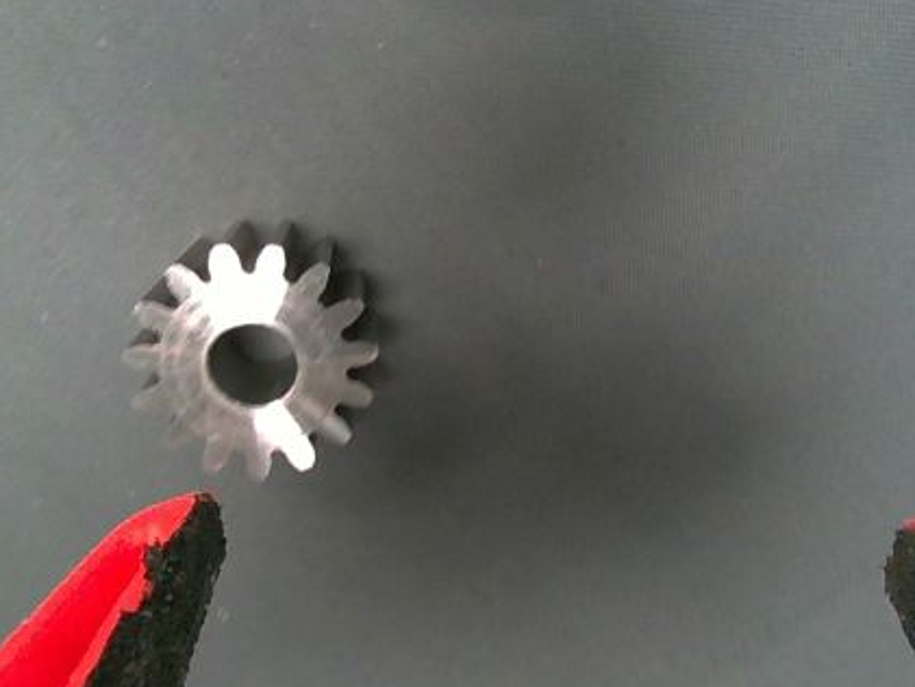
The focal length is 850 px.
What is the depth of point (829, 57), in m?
0.162
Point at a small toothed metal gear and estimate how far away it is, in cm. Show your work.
Position in the image: (240, 296)
Endpoints: (166, 277), (348, 438)
Size in the image = √((348 − 166)² + (438 − 277)²) = 243 px
Real size ≈ 4.0 cm
Depth = focal length × real size ÷ size in the image = 850 × 4.0 ÷ 243 = 14.0 cm
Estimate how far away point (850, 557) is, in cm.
19.5
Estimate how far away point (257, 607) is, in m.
0.181
